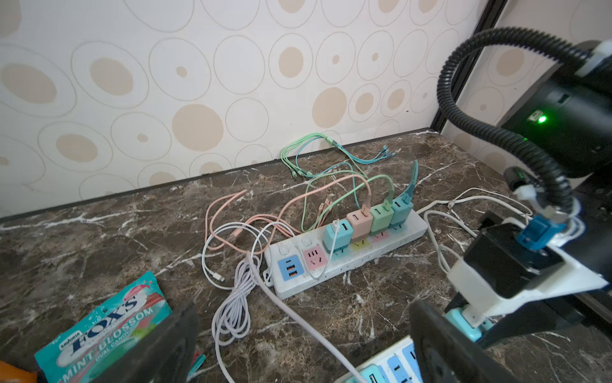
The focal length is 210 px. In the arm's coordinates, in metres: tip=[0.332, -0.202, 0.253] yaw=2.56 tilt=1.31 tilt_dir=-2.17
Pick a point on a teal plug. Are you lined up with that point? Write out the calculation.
Teal plug: pixel (345, 232)
Going straight down, the gripper lands: below the image
Error right in the image ≈ 0.076 m
Error up in the image ≈ 0.170 m
Image right, in the arm's axes = (cos(yaw), sin(yaw)) = (cos(2.56), sin(2.56)) = (-0.836, 0.549)
Image up, in the arm's axes = (-sin(yaw), cos(yaw)) = (-0.549, -0.836)
Move = error right × image right + error up × image up = 0.076 × (-0.836, 0.549) + 0.170 × (-0.549, -0.836) = (-0.157, -0.100) m
Target = tip + move = (0.332, -0.202) + (-0.157, -0.100) = (0.175, -0.302) m
Length of the move = √((-0.157)² + (-0.100)²) = 0.186 m
Lined up (within 0.02 m)? 0.186 ≥ 0.02, so no
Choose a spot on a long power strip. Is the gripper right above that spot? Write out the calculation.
Long power strip: pixel (292, 280)
Going straight down, the gripper lands: below the image
Error right in the image ≈ -0.004 m
Error up in the image ≈ 0.122 m
Image right, in the arm's axes = (cos(yaw), sin(yaw)) = (cos(2.56), sin(2.56)) = (-0.836, 0.549)
Image up, in the arm's axes = (-sin(yaw), cos(yaw)) = (-0.549, -0.836)
Move = error right × image right + error up × image up = -0.004 × (-0.836, 0.549) + 0.122 × (-0.549, -0.836) = (-0.064, -0.104) m
Target = tip + move = (0.332, -0.202) + (-0.064, -0.104) = (0.268, -0.306) m
Length of the move = √((-0.064)² + (-0.104)²) = 0.122 m
Lined up (within 0.02 m)? 0.122 ≥ 0.02, so no
